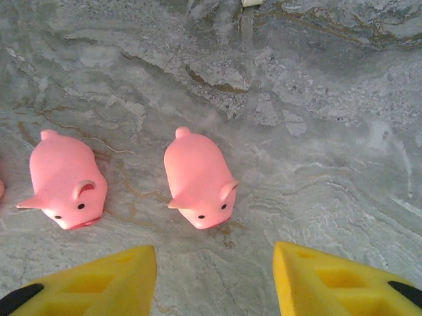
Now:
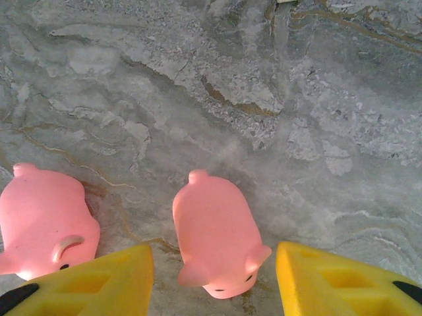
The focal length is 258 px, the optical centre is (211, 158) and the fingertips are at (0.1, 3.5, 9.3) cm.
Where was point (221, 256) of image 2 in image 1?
[201, 188]
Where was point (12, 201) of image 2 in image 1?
[41, 155]
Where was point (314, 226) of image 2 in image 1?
[278, 176]
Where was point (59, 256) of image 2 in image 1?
[77, 195]
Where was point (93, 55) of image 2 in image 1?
[99, 52]
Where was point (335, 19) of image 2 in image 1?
[289, 17]
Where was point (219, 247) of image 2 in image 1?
[200, 182]
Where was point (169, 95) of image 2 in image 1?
[160, 80]
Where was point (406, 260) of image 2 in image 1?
[352, 199]
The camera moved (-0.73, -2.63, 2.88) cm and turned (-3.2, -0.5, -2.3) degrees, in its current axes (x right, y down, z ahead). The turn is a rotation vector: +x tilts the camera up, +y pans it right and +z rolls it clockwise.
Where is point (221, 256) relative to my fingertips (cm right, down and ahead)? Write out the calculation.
Match in image 1: (201, 188)
Lens distortion: small
Without the rotation = (201, 188) rotated by (3.2, 0.5, 2.3) degrees = (202, 173)
Disparity in y = 173 - 256 = -83 px
Pixels from centre = 173 - 158 = 15 px
Depth = (focal length × move down - pixels from centre × move ahead) / disparity = (258 × (-2.63) - 15 × 2.88) / (-83) = (-678.54 - 43.2) / (-83) = -721.74 / (-83) = 8.7 cm
Right of the camera = (x - centre x) × depth / focal length = (221 - 211) × 8.7 / 258 = 0.3 cm
Down from the camera = (y - centre y) × depth / focal length = (256 - 158) × 8.7 / 258 = 3.3 cm
Offset = (right, down, depth) - fingertips = (0.3, 3.3, 8.7) - (0.1, 3.5, 9.3) = (0.2, -0.2, -0.6) cm
Would the fingertips close on that exact spot? yes
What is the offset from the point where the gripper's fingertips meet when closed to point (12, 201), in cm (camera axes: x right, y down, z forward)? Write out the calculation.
Match in image 1: (41, 155)
Lens distortion: small
Without the rotation = (41, 155) rotated by (3.2, 0.5, 2.3) degrees = (44, 134)
Disparity in y = 134 - 201 = -67 px
Pixels from centre = 134 - 158 = -24 px
Depth = (focal length × move down - pixels from centre × move ahead) / disparity = (258 × (-2.63) - (-24) × 2.88) / (-67) = (-678.54 - (-69.12)) / (-67) = -609.42 / (-67) = 9.1 cm
Right of the camera = (x - centre x) × depth / focal length = (12 - 211) × 9.1 / 258 = -7.0 cm
Down from the camera = (y - centre y) × depth / focal length = (201 - 158) × 9.1 / 258 = 1.5 cm
Offset = (right, down, depth) - fingertips = (-7.0, 1.5, 9.1) - (0.1, 3.5, 9.3) = (-7.1, -2.0, -0.2) cm
Would the fingertips close on that exact spot? no
